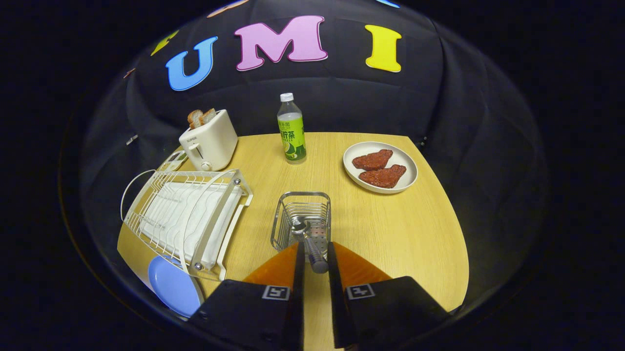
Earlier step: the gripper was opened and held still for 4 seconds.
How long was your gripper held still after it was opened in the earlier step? 4 seconds
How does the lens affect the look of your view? The wide fisheye lens curves the scene and leaves the corners black.
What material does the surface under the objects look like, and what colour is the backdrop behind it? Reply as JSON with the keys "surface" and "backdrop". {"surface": "light wood", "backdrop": "black"}
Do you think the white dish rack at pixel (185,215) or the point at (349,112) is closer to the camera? white dish rack at pixel (185,215)
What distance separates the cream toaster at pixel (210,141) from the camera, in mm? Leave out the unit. 351
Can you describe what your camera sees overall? I see a tabletop with a white toaster holding bread, a green-labelled bottle, a pale plate with two reddish-brown pieces of food, a white rack and a wire basket. My gripper fingers reach in from the bottom, and large colourful letters hang on the dark backdrop behind the table.
